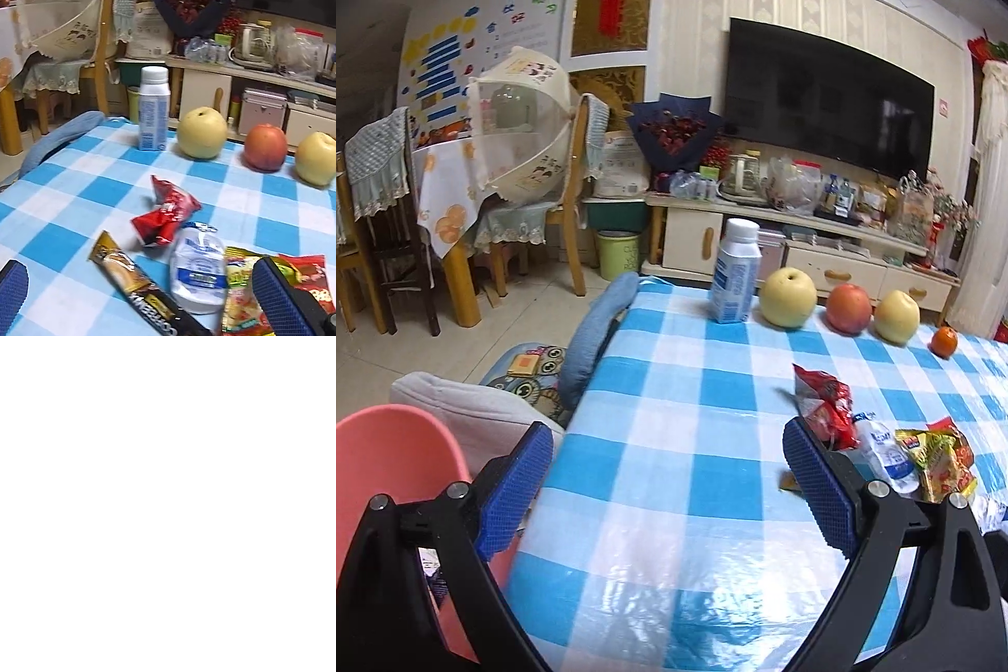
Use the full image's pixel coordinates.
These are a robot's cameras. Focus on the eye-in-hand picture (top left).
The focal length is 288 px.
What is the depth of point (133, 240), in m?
0.298
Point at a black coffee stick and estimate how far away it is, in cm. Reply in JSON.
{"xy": [152, 303], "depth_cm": 21.8}
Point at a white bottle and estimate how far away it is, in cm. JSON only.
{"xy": [153, 114], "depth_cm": 43.9}
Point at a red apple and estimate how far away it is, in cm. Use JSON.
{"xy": [266, 147], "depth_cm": 39.9}
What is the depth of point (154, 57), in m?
1.464
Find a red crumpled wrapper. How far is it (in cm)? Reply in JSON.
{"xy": [164, 217], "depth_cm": 27.9}
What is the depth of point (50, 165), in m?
0.429
